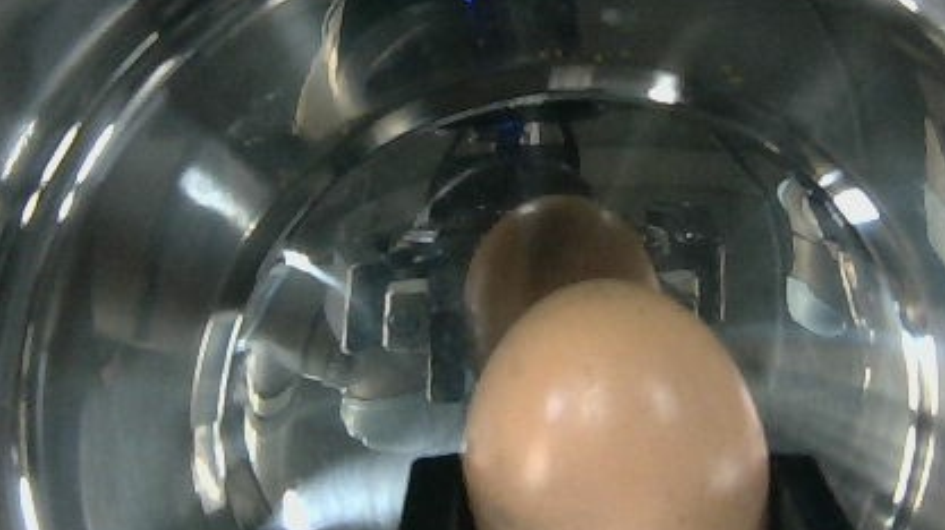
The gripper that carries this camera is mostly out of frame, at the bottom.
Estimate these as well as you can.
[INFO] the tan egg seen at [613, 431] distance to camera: 5.4 in.
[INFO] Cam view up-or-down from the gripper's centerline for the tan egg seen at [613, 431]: Up.
